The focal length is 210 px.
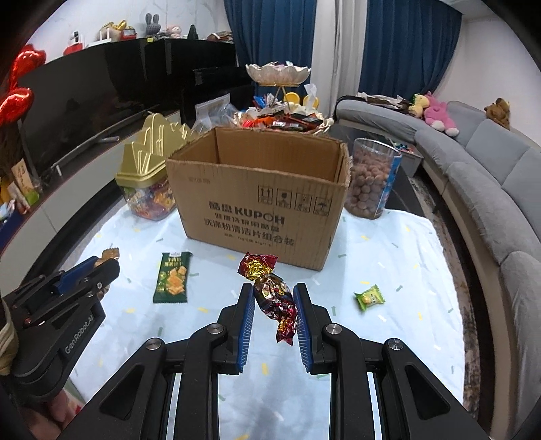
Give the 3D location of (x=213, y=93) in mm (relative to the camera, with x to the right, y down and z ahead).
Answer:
(-557, -1297, 1570)

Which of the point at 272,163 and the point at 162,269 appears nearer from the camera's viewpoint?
the point at 162,269

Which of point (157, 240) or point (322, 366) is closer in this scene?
point (322, 366)

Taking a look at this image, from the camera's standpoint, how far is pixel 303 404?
16.8 cm

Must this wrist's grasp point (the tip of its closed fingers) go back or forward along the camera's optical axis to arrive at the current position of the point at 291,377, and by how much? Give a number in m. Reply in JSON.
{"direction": "forward", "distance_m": 0.064}

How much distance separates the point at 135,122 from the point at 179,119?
38.3cm

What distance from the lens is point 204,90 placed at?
1.42 meters

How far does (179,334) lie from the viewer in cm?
22.3

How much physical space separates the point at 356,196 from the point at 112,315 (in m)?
0.47

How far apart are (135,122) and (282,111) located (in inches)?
56.30

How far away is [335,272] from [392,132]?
175.9 cm

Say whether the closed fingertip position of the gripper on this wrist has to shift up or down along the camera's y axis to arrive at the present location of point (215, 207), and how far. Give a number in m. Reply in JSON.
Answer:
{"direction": "up", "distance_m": 0.070}

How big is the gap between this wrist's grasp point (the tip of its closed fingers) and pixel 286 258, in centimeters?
17.0

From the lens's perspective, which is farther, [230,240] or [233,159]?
[233,159]

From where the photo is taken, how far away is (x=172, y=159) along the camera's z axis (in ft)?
0.82

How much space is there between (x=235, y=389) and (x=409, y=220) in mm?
440

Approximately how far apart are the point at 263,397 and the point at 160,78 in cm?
207.0

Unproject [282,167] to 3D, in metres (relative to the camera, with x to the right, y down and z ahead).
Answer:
(0.016, -0.115, 0.355)

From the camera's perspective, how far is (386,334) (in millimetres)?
225

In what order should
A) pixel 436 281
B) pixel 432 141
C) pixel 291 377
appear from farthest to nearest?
pixel 432 141
pixel 436 281
pixel 291 377

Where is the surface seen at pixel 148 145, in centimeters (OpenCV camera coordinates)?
(-23.8, -16.8, 32.1)

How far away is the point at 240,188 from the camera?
0.760 ft

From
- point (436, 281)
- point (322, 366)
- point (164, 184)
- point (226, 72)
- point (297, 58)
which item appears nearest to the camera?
point (322, 366)

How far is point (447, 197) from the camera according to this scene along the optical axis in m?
0.92

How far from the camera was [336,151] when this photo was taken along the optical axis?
1.002 ft

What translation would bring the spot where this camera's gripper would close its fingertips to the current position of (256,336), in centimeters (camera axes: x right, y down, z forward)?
(-2.2, 8.8, 10.1)

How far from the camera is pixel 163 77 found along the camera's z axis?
3.992 feet
